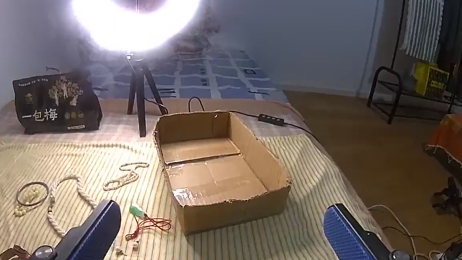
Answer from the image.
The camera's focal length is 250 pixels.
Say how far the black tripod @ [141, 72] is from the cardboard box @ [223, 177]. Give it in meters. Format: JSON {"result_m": 0.312}
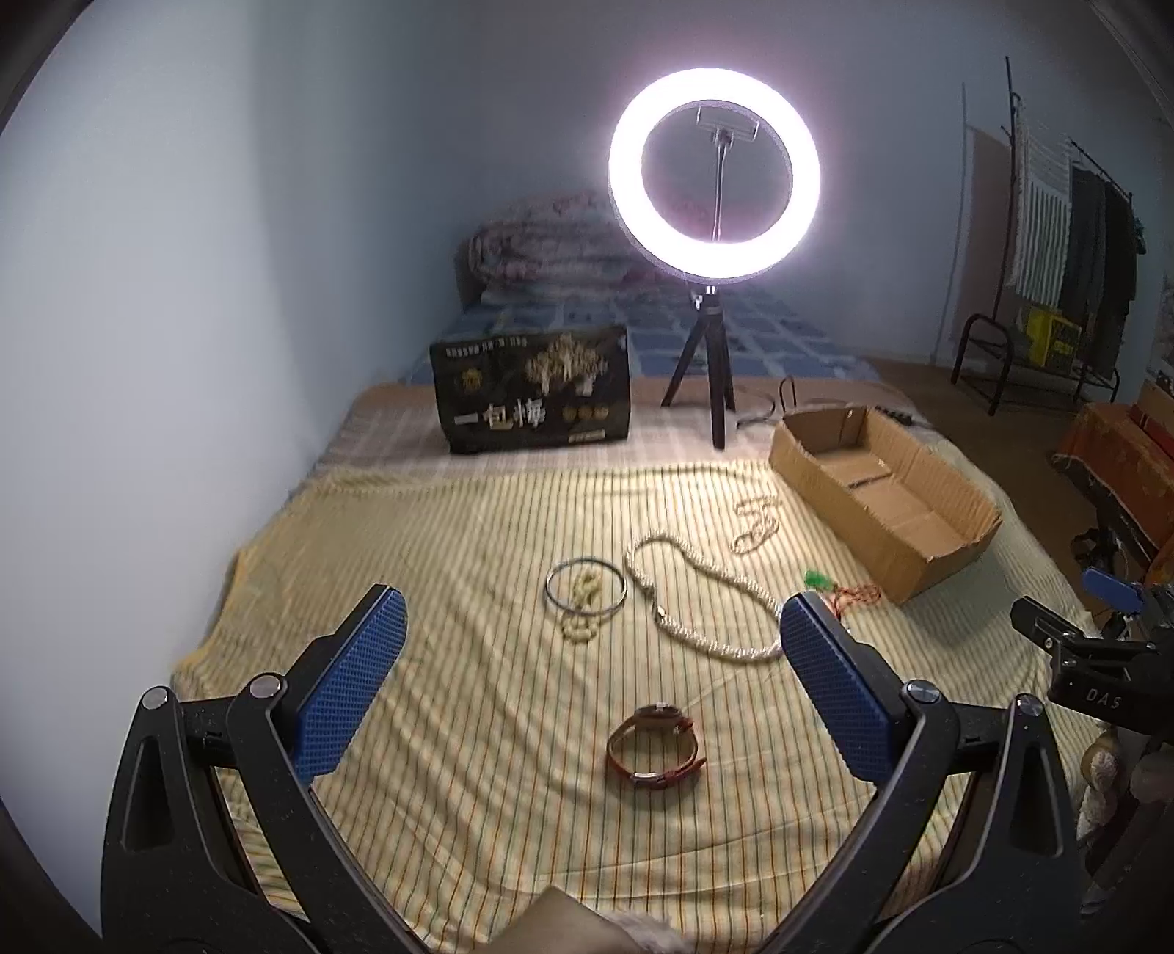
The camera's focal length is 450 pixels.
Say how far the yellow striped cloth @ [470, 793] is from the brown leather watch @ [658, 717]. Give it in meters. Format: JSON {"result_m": 0.135}
